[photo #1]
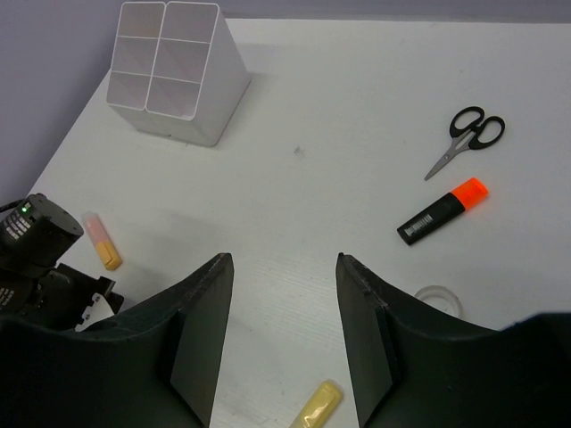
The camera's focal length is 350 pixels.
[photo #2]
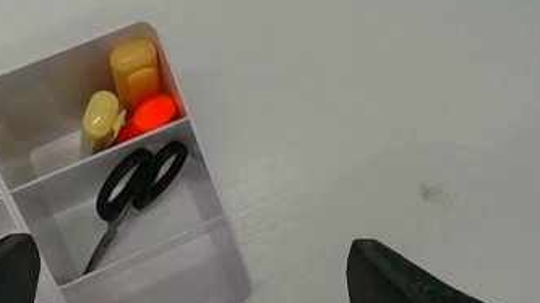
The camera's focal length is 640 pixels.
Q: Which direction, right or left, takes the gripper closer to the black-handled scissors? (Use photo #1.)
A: right
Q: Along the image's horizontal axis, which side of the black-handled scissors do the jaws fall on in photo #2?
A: right
